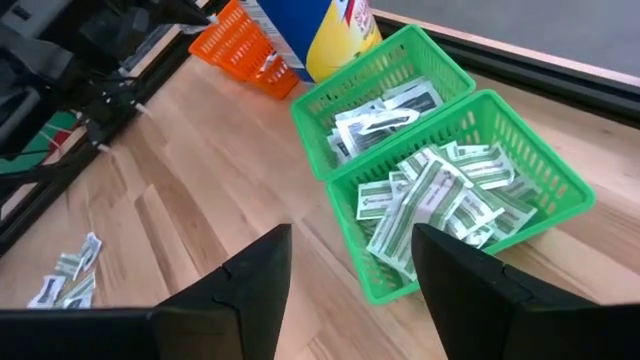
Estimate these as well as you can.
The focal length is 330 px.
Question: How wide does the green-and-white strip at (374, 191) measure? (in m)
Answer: 0.027 m

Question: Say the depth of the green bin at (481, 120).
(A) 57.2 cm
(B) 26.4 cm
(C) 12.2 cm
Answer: (B) 26.4 cm

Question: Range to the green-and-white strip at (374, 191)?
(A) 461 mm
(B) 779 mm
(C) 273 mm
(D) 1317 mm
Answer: (C) 273 mm

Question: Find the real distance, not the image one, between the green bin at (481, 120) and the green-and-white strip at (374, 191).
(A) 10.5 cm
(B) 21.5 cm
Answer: (A) 10.5 cm

